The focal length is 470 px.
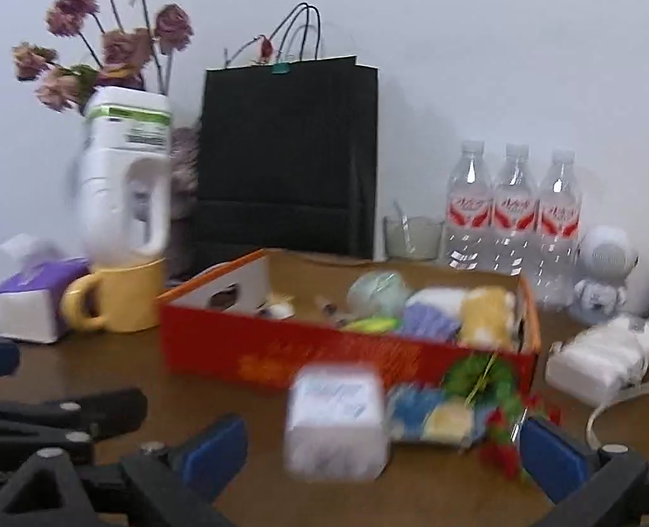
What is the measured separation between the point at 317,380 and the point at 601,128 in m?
0.527

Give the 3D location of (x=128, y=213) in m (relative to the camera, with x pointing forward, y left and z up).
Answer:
(0.511, 0.227, 0.061)

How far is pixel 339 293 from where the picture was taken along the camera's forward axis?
0.585 m

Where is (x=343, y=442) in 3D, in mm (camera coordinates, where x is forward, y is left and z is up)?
(277, -10, -111)

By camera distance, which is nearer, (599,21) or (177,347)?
(177,347)

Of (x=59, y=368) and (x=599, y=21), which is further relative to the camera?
(x=599, y=21)

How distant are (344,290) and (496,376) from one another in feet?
0.941

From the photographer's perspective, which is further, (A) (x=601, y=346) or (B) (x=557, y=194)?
(B) (x=557, y=194)

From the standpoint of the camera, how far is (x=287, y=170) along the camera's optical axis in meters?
0.631

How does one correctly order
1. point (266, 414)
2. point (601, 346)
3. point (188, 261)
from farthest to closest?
point (188, 261)
point (601, 346)
point (266, 414)

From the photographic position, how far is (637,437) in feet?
0.973

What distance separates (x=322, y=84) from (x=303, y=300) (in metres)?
0.283

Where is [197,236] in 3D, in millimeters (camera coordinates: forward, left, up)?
(708, 195, 43)

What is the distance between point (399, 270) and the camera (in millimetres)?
553

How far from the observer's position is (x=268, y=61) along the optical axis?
0.649 meters

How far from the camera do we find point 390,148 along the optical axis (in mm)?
684

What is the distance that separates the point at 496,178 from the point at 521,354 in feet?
1.218

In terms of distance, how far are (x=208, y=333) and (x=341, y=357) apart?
4.77 inches

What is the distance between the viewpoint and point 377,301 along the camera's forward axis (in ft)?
1.683

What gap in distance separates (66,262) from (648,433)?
66.4 cm

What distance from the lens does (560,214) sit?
1.841 feet

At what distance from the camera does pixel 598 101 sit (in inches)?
21.64

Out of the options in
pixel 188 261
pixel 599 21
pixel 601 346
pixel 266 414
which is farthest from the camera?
pixel 188 261
